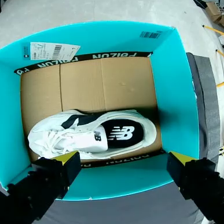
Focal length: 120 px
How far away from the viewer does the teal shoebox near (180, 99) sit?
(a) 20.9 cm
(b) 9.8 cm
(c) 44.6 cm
a

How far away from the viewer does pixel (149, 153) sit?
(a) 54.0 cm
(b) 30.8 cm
b

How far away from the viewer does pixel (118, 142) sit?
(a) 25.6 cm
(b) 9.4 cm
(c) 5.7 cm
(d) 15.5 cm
a

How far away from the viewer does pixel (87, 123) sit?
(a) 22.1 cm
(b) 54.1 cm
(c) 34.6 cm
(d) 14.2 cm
a

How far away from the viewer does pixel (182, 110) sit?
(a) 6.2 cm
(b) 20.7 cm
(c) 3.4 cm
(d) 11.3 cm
b

